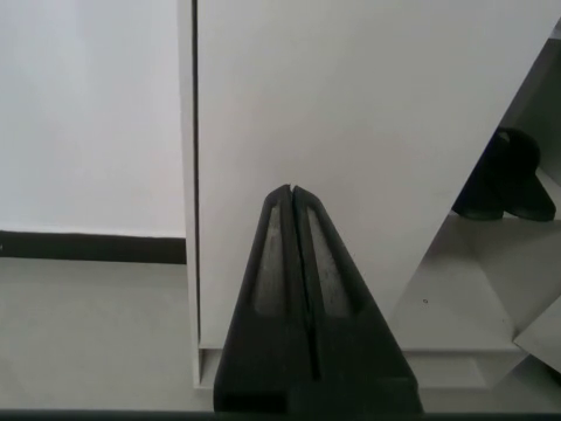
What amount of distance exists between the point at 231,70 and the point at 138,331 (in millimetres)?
559

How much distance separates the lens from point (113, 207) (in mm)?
685

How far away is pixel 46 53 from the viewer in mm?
511

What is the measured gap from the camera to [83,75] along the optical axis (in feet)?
1.75

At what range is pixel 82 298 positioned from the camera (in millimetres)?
698

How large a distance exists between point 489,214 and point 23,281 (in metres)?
0.79

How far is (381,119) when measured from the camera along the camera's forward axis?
30.0 cm

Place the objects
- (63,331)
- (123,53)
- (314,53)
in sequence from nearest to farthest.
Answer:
(314,53), (123,53), (63,331)

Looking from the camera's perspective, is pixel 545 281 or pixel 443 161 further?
pixel 545 281

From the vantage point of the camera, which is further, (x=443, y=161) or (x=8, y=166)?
(x=8, y=166)

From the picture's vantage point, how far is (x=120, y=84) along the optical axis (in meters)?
0.55

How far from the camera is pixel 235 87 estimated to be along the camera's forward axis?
0.27 meters

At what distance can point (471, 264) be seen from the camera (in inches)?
27.90

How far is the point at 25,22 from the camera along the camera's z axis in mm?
487

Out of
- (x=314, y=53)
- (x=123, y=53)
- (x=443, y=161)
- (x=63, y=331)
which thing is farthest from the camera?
(x=63, y=331)

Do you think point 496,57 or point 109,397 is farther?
point 109,397

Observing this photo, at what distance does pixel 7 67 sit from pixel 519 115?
0.78 metres

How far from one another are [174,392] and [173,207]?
0.31m

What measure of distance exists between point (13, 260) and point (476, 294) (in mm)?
868

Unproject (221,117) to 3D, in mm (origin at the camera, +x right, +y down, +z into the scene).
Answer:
(-44, -68, 282)

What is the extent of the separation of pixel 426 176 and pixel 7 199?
68.9cm

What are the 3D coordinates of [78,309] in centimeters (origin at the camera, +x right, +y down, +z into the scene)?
(-37.1, 18.1, 68.4)

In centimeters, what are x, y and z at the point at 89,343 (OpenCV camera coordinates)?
(-33.0, 22.9, 64.3)
